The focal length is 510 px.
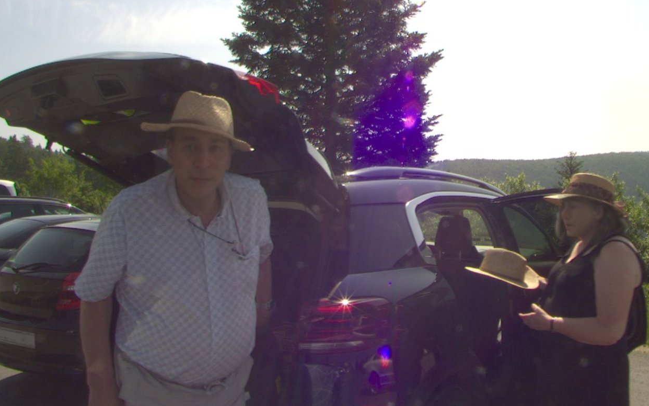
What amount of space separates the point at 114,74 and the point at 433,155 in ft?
42.8

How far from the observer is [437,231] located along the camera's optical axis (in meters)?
3.32

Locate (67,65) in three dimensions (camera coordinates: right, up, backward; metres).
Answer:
(-0.75, 0.39, -1.64)

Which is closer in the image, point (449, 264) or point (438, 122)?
point (449, 264)

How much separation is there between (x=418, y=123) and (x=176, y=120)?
11.5 metres

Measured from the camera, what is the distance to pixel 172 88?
1.39 meters

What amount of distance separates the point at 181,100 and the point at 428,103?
11764 millimetres

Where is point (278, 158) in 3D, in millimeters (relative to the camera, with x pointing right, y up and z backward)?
(-157, 150, -1837)

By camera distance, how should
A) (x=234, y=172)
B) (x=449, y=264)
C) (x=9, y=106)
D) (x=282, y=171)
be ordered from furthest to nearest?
(x=449, y=264)
(x=9, y=106)
(x=282, y=171)
(x=234, y=172)

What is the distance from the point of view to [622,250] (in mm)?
1740

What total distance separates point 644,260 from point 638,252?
7cm

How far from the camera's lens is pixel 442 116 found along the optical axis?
1313cm

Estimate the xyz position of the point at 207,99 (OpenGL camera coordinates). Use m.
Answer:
(-0.30, 0.26, -1.40)

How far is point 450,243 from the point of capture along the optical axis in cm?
330

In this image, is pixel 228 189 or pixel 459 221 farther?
pixel 459 221

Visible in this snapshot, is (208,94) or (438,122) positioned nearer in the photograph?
(208,94)

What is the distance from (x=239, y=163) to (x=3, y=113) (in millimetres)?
984

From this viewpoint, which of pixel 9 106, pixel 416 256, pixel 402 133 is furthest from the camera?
pixel 402 133

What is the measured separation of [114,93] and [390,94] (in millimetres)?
11424

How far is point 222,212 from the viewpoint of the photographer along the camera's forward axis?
1.49 m

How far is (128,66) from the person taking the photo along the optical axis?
1.48 meters

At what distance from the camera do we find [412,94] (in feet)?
42.1

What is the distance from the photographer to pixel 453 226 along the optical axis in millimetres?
3263
